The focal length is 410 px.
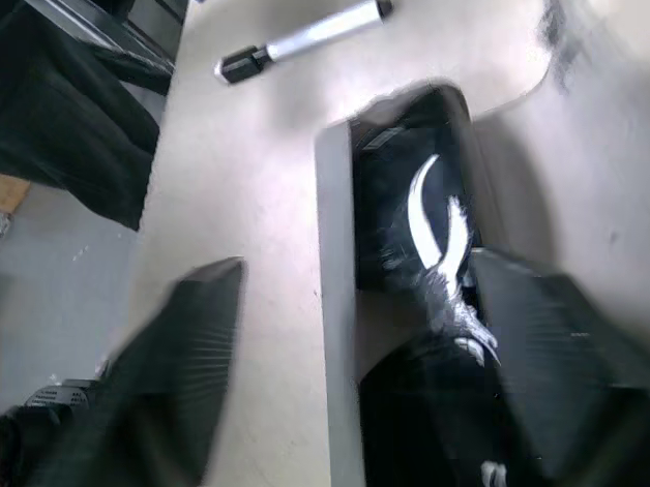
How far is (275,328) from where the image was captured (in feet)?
0.572

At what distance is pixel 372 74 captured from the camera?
19.9 cm

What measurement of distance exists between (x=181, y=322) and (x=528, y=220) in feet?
0.367

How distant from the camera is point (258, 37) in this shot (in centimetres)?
26.5

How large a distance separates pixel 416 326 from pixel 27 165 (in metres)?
0.916

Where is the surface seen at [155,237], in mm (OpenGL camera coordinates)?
(-102, 4, -247)

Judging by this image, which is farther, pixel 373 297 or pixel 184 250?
pixel 184 250

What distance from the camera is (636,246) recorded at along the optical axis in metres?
0.116

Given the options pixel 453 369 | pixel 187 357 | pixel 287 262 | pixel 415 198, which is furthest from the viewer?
pixel 287 262

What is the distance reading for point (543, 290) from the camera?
0.243 feet

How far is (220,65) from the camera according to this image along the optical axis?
25.0 cm

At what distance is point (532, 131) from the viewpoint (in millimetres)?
144

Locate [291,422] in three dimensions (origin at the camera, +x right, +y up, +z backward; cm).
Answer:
(-1.3, -6.8, -15.5)

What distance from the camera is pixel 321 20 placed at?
9.29 inches

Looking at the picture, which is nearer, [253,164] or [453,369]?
[453,369]

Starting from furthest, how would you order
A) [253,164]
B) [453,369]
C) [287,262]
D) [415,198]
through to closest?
[253,164], [287,262], [415,198], [453,369]

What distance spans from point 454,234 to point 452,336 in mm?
28

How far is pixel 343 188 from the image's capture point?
0.138 meters

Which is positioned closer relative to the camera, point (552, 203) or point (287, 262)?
point (552, 203)

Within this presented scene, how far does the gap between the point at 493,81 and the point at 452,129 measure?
55mm

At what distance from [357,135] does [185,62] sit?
0.228m

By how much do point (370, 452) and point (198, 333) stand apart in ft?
0.196

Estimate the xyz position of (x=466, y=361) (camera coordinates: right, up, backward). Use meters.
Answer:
(0.035, -0.029, -0.100)
